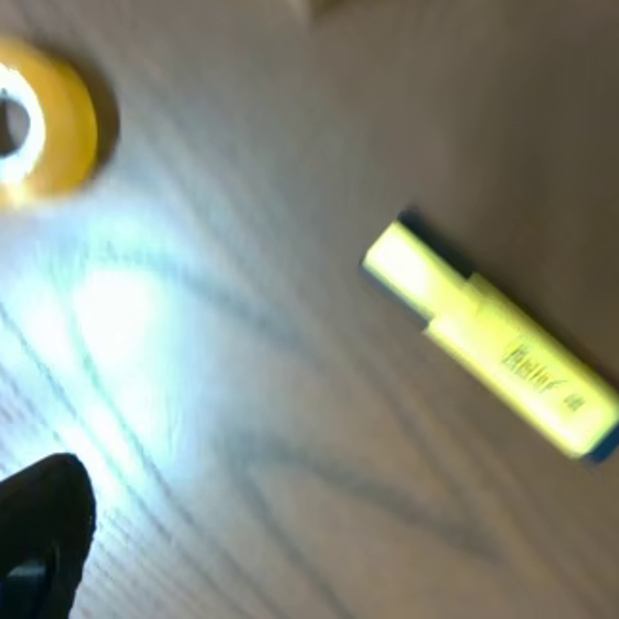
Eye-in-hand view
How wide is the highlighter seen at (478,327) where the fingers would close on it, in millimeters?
roughly 28 mm
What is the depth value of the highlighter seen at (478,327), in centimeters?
It's 21.7 cm away.
